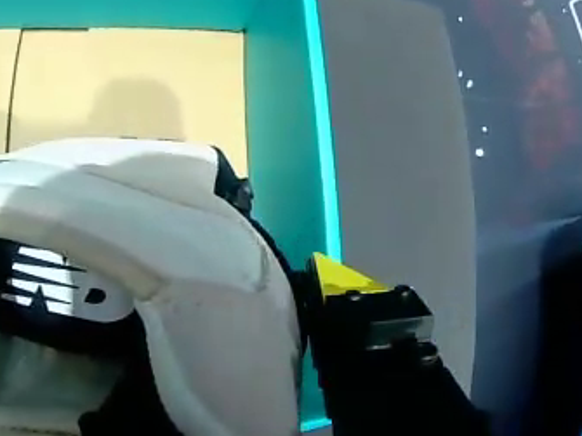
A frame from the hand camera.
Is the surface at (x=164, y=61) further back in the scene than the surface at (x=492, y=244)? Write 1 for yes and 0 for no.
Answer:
0
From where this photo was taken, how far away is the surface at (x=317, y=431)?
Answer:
I'd estimate 34.4 centimetres.
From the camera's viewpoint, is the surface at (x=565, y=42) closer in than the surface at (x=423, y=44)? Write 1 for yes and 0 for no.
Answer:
0
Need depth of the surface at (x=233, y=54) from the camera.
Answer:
About 30.0 centimetres from the camera.
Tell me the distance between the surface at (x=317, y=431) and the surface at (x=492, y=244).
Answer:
Straight line: 31.3 centimetres.
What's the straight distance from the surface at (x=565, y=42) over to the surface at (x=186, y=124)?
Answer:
Somewhere around 80.7 centimetres.
